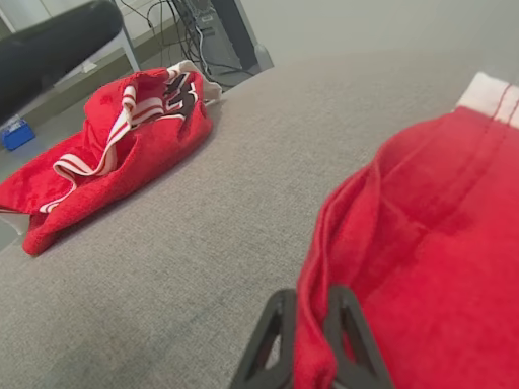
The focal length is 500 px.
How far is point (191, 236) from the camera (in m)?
0.307
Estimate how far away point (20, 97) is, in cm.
13.9
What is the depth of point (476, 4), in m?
0.676
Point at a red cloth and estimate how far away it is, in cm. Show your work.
Pixel: (144, 113)
Endpoints: (21, 213), (203, 77)
Apparent span = √((203 - 21)² + (213 - 77)²) = 227 px
Physical span ≈ 19.4 cm
Distance = focal length × physical span / apparent span = 500 × 19.4 / 227 = 42.7 cm
